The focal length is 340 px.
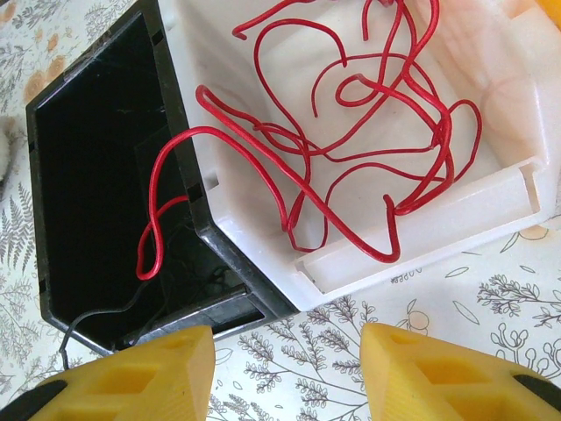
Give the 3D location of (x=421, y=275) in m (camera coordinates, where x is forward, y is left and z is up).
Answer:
(0.170, -0.069, -0.033)

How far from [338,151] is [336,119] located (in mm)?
20

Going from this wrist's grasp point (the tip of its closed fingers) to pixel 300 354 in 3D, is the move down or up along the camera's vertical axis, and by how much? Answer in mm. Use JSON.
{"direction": "down", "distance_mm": 46}

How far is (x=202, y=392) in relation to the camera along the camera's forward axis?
82 millimetres

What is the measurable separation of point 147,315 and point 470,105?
0.222 meters

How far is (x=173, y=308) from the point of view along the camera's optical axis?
9.29 inches

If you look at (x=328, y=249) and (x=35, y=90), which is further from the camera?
(x=35, y=90)

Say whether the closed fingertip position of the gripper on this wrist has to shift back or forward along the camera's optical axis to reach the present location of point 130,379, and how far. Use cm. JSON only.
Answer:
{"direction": "back", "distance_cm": 2.1}

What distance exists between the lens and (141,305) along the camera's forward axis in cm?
22.3

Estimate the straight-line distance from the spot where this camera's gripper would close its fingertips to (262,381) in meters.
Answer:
0.125

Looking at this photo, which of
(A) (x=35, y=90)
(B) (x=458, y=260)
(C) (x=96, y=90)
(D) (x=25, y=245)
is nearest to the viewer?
(B) (x=458, y=260)

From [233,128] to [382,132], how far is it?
9.4 centimetres

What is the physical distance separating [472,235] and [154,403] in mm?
123

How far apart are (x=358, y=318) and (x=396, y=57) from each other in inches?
5.74

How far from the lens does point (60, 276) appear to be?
0.187 meters

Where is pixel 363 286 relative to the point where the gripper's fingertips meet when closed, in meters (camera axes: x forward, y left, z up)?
(0.056, -0.034, 0.002)

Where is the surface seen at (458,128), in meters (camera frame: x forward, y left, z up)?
(0.170, -0.088, 0.041)

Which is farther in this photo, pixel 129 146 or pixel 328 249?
pixel 129 146

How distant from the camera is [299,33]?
227 mm

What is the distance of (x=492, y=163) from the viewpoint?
0.161 metres

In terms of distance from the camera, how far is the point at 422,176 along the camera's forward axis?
0.570 ft

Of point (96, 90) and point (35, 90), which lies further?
point (35, 90)

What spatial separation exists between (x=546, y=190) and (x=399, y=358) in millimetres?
91

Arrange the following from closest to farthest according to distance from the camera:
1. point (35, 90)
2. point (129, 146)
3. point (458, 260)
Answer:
point (458, 260) → point (129, 146) → point (35, 90)

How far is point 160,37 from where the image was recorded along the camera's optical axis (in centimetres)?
16.9

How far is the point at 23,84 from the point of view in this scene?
15.65 inches

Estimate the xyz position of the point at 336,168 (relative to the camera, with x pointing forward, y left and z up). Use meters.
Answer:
(0.197, -0.031, 0.024)
